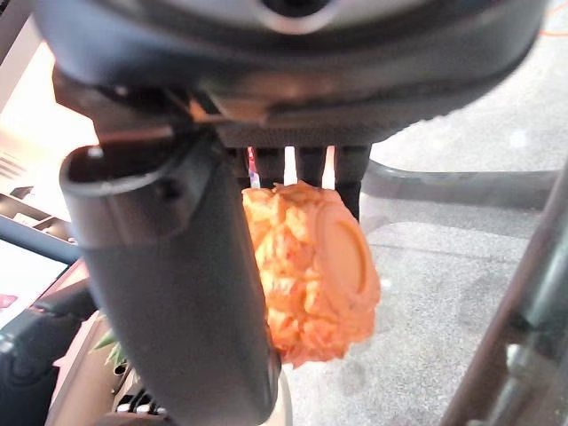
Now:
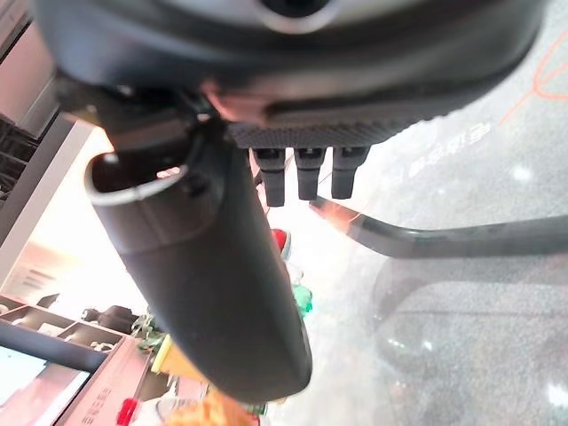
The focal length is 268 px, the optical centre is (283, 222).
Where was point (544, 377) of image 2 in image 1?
[466, 307]
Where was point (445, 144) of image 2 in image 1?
hidden
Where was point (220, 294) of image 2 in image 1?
on the gripper
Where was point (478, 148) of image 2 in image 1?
hidden
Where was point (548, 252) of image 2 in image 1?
[505, 205]
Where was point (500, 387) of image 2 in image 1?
[427, 309]
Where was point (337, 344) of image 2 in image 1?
hidden
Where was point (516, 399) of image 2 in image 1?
[437, 320]
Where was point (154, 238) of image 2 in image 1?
on the gripper
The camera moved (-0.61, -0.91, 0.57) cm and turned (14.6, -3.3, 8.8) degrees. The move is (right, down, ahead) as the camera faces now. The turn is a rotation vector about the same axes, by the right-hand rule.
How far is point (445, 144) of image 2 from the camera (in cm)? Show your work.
Same point in image 1: hidden, so can't triangulate
Depth by eye ≈ 33.7 cm
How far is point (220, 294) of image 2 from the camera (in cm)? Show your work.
Same point in image 1: it moves with the camera, so can't triangulate
Depth by eye ≈ 5.9 cm
